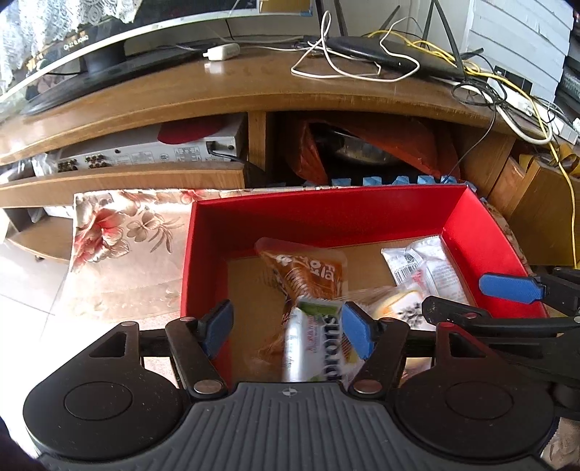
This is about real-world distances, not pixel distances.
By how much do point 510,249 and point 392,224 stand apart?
0.13 m

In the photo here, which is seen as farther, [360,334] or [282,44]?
[282,44]

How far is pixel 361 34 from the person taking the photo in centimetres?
46.4

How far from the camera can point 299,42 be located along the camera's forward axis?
0.42m

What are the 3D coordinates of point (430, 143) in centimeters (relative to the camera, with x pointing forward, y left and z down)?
(37.4, -22.7, -16.3)

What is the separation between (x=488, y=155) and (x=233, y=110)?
445 mm

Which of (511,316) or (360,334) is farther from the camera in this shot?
(511,316)

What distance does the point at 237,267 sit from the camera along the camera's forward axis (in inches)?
9.90

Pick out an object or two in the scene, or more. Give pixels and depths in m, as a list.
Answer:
- orange packet (308, 268): 0.215 m
- flowered cloth (127, 236): 0.274 m
- red box (326, 217): 0.243 m
- wafer packet (315, 344): 0.159 m

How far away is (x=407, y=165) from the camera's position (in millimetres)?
391

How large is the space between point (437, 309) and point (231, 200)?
172 mm

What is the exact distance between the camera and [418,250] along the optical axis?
9.64 inches

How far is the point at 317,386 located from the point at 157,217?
0.29m

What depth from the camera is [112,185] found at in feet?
0.94

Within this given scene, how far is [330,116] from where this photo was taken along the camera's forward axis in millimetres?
339

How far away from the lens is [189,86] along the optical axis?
0.849 ft

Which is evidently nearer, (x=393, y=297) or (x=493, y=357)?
(x=493, y=357)

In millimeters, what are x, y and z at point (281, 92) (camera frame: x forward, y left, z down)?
(231, 8, -145)
